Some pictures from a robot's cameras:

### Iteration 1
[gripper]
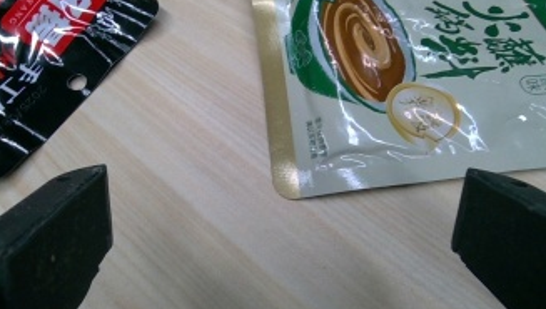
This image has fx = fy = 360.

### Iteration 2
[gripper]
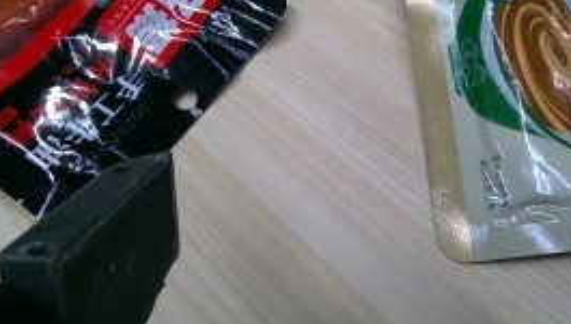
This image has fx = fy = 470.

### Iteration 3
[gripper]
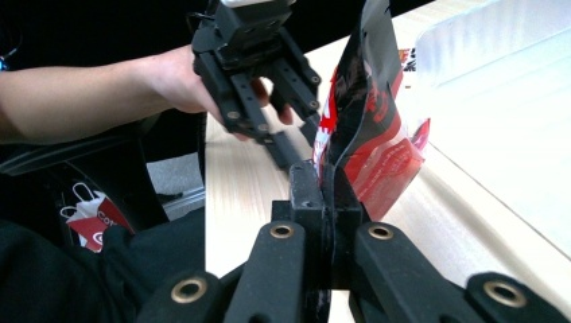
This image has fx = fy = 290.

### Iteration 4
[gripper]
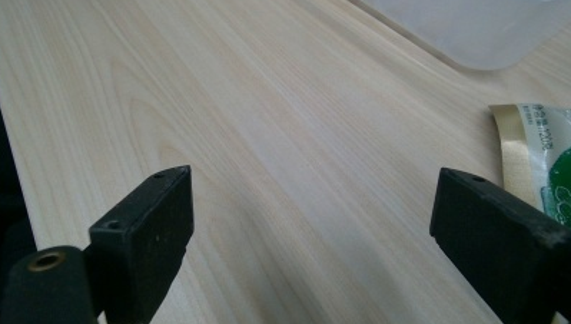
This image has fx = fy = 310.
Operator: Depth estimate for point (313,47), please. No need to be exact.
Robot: 20 centimetres.
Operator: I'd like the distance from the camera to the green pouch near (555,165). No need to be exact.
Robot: 13 centimetres.
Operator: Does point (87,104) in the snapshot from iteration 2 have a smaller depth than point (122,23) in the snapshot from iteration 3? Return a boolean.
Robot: True
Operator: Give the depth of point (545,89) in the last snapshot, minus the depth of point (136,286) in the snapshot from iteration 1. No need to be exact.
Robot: 5 centimetres.
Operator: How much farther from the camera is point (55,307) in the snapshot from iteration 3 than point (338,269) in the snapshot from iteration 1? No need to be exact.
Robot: 13 centimetres.
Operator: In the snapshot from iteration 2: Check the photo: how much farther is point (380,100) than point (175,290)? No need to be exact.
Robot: 2 centimetres.
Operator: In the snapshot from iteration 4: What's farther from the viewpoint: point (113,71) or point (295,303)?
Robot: Point (113,71).
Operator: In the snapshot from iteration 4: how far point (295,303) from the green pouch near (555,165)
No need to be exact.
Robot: 12 centimetres.
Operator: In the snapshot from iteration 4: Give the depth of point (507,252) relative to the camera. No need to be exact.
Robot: 7 centimetres.
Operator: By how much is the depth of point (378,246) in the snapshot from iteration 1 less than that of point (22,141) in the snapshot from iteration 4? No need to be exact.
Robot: 4 centimetres.
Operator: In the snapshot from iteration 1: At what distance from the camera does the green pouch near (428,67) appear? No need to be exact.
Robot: 16 centimetres.
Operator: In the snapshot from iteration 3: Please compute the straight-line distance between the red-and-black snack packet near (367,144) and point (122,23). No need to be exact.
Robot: 95 centimetres.
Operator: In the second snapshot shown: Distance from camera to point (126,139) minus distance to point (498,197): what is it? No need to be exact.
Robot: 3 centimetres.
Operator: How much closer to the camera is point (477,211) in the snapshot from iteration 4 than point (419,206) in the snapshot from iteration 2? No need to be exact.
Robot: 6 centimetres.
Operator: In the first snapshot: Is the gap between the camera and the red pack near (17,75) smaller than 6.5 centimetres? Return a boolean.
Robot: False
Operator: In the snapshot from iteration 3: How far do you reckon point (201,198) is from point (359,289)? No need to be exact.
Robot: 130 centimetres.
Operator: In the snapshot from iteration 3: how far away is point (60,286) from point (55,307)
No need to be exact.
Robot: 2 centimetres.
